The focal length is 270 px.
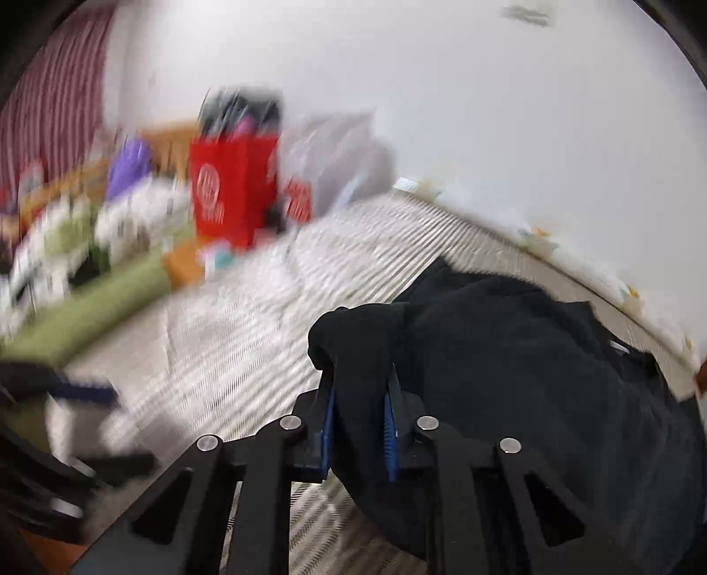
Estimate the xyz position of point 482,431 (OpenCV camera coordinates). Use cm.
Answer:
(6.4, 7.0, 12.8)

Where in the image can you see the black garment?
(508, 376)

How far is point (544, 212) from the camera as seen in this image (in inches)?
14.04

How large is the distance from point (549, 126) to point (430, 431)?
466mm

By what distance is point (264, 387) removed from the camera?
12.5 cm

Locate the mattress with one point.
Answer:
(248, 327)

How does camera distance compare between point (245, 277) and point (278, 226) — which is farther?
point (278, 226)

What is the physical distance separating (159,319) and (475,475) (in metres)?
0.191

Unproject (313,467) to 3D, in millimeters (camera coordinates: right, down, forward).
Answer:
(-14, 45, 64)

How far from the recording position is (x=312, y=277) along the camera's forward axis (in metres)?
0.190

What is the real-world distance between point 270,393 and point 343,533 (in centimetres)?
7.4

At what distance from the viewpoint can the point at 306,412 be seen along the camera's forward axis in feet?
0.282

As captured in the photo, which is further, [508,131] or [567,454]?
[508,131]

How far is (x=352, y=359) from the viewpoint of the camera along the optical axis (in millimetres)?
113

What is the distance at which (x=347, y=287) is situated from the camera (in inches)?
7.45

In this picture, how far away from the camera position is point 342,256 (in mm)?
218

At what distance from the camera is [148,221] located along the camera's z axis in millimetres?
576

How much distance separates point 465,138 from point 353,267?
352 millimetres

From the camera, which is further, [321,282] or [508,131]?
[508,131]
